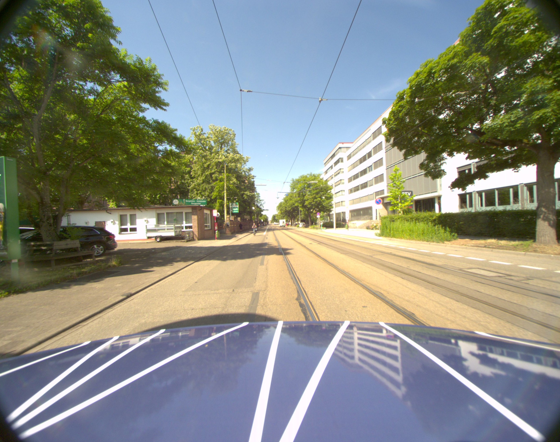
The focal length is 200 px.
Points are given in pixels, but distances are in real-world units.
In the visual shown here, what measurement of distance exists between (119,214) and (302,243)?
17.8 m

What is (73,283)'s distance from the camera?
589 centimetres

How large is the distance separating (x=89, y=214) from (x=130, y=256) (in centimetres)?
1284

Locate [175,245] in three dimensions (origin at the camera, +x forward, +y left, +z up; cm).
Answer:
(1603, 857, -180)

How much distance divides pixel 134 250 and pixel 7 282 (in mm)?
7972

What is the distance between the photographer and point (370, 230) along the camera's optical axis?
89.1 ft

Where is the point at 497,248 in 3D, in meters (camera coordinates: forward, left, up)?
(8.61, -9.49, -1.12)

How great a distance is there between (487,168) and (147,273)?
17.0 meters

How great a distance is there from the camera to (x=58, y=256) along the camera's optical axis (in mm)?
7416

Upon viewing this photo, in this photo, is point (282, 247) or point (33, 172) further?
point (282, 247)

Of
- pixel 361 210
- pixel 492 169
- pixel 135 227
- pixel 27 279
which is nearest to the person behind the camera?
pixel 27 279

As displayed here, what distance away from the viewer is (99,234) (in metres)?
10.4

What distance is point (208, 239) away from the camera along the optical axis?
69.9ft

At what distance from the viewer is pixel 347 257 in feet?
28.9

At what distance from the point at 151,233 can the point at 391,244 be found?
1927cm

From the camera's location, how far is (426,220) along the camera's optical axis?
17.7m

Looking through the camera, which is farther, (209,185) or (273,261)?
(209,185)

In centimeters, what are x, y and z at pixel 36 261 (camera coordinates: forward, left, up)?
(679, 846, -131)

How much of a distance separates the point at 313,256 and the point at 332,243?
4929mm

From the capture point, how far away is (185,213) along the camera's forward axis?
19.4 meters

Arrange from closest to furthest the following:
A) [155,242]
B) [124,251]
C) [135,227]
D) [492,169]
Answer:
[492,169]
[124,251]
[155,242]
[135,227]

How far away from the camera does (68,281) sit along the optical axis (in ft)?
19.4

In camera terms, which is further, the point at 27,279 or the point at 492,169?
the point at 492,169
